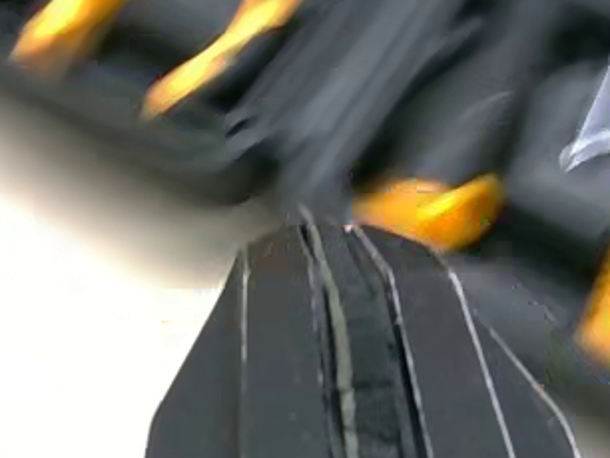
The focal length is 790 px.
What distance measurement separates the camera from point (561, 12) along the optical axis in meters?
0.21

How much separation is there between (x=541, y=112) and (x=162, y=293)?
100 mm

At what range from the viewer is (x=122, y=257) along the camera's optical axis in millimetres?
176

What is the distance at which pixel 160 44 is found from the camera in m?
0.19

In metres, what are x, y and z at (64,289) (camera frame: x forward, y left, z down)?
(0.172, 0.054, 0.013)

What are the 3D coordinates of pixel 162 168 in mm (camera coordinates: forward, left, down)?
(177, 32, -14)

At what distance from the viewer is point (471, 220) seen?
0.17 metres

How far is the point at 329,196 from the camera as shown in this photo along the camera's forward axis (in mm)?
164

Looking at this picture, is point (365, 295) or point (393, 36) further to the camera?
point (393, 36)

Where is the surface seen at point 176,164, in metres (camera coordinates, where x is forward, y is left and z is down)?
(0.173, 0.029, -0.014)

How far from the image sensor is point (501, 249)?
0.18m

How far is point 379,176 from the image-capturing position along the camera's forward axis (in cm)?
17.7

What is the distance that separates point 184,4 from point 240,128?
4.2cm

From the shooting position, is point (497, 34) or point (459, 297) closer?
point (459, 297)

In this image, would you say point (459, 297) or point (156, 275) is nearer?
point (459, 297)

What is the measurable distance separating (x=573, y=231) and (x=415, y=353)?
0.383ft

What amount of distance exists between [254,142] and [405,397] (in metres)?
0.12

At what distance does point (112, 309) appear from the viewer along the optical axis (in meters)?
0.17

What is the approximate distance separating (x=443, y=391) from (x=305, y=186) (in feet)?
0.35

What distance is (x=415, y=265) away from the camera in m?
0.08

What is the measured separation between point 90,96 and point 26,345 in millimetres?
58
